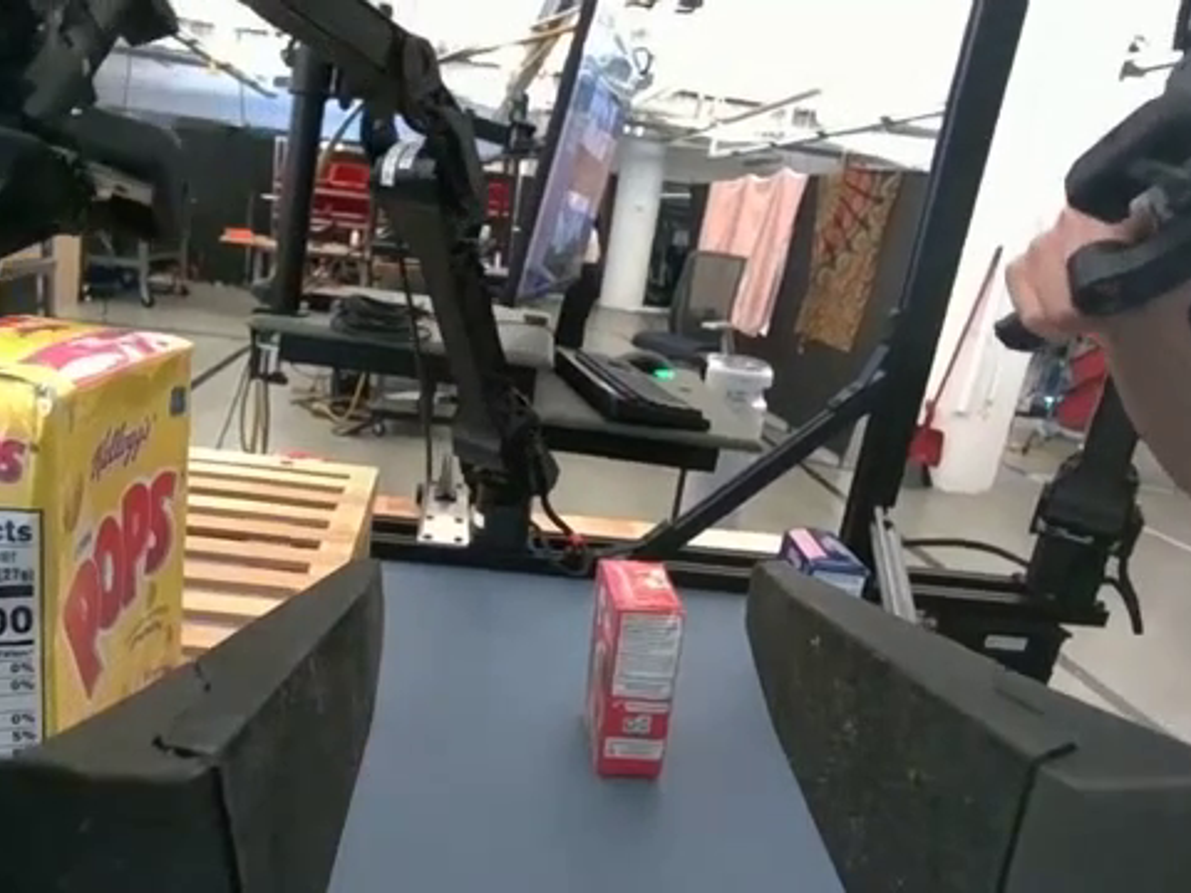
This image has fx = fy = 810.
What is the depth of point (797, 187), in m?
5.028
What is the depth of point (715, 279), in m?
5.245
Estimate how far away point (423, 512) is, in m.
0.840
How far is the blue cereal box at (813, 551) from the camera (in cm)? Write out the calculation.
Physical size ≈ 6.8 cm
Edges: (784, 537), (868, 579)
Size in pixels = √((868 − 784)² + (579 − 537)²) = 94 px
Depth = focal length × physical size ÷ size in pixels = 810 × 6.8 ÷ 94 = 58.6 cm
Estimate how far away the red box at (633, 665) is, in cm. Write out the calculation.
Physical size ≈ 13.1 cm
Edges: (623, 774), (644, 565)
Size in pixels = √((644 − 623)² + (774 − 565)²) = 210 px
Depth = focal length × physical size ÷ size in pixels = 810 × 13.1 ÷ 210 = 50.5 cm
